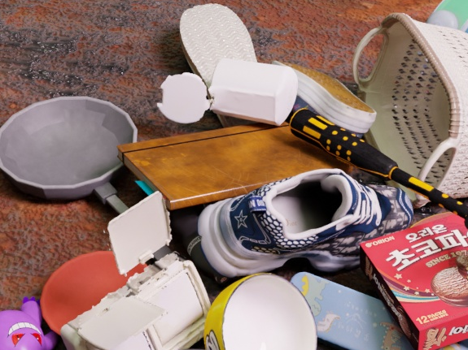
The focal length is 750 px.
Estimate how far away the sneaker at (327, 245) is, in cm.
79.3
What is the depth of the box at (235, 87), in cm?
96.0
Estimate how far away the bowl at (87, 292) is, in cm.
79.1
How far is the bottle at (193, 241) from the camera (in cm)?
85.3
